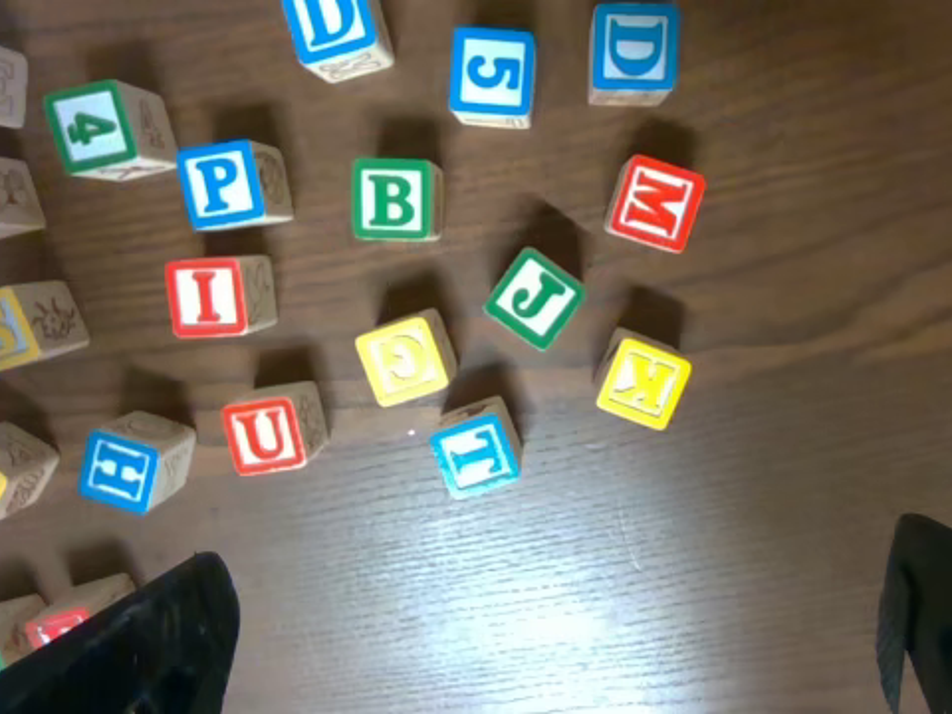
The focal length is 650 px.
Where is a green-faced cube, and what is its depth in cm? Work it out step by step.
Pixel: (538, 296)
Edge pixels: (514, 330), (558, 267)
Size in pixels = √((558 - 514)² + (330 - 267)²) = 77 px
Physical size ≈ 3.0 cm
Distance from the camera = focal length · physical size / size in pixels = 650 · 3.0 / 77 = 25.3 cm
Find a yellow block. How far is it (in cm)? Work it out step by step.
Pixel: (649, 373)
Edge pixels: (629, 420), (657, 348)
Size in pixels = √((657 - 629)² + (420 - 348)²) = 77 px
Physical size ≈ 3.1 cm
Distance from the camera = focal length · physical size / size in pixels = 650 · 3.1 / 77 = 26.2 cm
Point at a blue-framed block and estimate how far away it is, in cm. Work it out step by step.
Pixel: (119, 459)
Edge pixels: (84, 463), (155, 481)
Size in pixels = √((155 - 84)² + (481 - 463)²) = 73 px
Physical size ≈ 3.1 cm
Distance from the camera = focal length · physical size / size in pixels = 650 · 3.1 / 73 = 27.6 cm
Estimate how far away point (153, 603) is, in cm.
7.8
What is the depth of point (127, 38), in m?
0.265
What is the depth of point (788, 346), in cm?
28.4
